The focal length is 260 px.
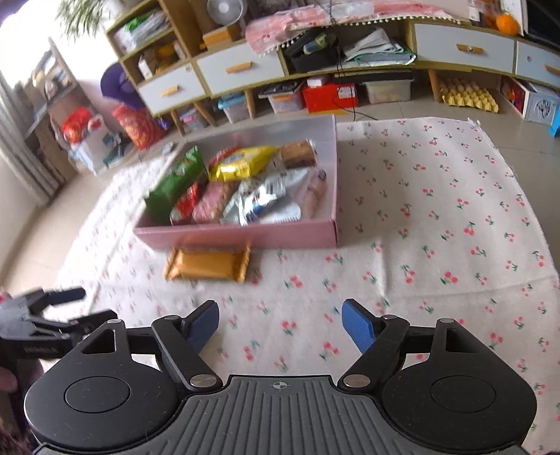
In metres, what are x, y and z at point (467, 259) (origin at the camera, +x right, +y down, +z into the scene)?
(0.180, 0.018, 0.206)

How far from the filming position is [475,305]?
0.590 feet

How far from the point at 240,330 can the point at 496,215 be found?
29.7 centimetres

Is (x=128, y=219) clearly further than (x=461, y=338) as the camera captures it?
Yes

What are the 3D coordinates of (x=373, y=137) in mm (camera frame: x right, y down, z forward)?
(138, -155, 349)

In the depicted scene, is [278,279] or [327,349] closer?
[327,349]

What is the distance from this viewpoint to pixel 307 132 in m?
0.362

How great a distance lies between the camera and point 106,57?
1.060m

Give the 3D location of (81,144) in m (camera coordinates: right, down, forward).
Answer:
(-1.370, -0.666, 1.310)

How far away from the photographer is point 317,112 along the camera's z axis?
1.040m

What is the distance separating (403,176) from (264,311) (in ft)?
0.741

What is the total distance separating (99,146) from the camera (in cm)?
142.9

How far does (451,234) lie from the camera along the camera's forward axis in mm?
227

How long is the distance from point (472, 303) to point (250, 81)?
44.68 inches

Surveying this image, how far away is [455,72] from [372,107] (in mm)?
528

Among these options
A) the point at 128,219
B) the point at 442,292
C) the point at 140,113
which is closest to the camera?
the point at 442,292

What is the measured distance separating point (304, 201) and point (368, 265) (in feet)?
0.304

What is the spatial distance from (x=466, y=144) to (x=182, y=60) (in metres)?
1.177

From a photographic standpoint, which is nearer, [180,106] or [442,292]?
[442,292]

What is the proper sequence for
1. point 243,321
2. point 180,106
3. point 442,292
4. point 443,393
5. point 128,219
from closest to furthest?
1. point 443,393
2. point 442,292
3. point 243,321
4. point 128,219
5. point 180,106

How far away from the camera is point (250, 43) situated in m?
0.814

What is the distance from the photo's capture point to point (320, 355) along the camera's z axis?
0.669 feet

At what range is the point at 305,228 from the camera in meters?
0.239
